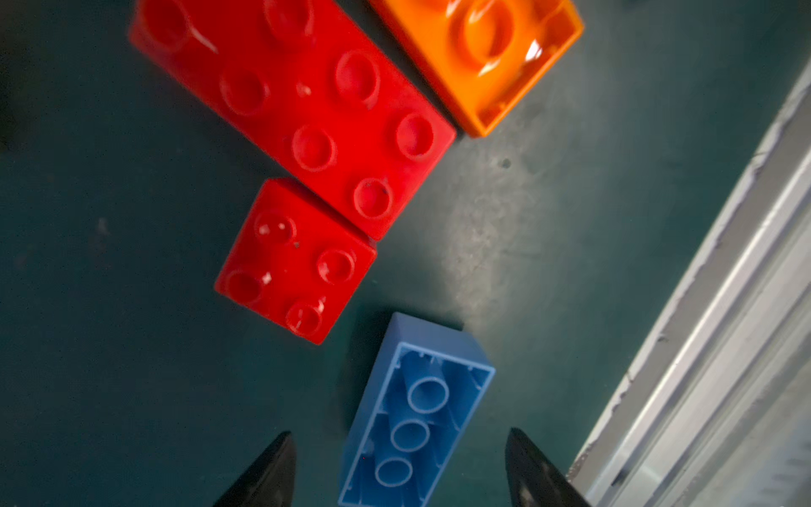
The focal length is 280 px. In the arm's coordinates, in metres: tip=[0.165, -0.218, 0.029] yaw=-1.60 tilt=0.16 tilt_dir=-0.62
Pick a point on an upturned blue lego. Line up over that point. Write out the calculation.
Upturned blue lego: at (417, 408)
Going straight down, the gripper lands at: (400, 430)
Offset right in the image ≈ 0.005 m
Offset up in the image ≈ 0.011 m
Image right, in the arm's axes = (cos(yaw), sin(yaw)) = (cos(-1.60), sin(-1.60)) = (-0.029, -1.000)
Image up, in the arm's axes = (-sin(yaw), cos(yaw)) = (1.000, -0.029)
Move = offset right · image right + offset up · image up = 0.005 · (-0.029, -1.000) + 0.011 · (1.000, -0.029) = (0.011, -0.005) m
Goal = tip + move = (0.165, -0.218) + (0.011, -0.005) = (0.176, -0.223) m
Distance to move = √(0.011² + (-0.005)²) = 0.012 m
Lined up before moving (within 0.02 m)? 0.012 < 0.02, so yes
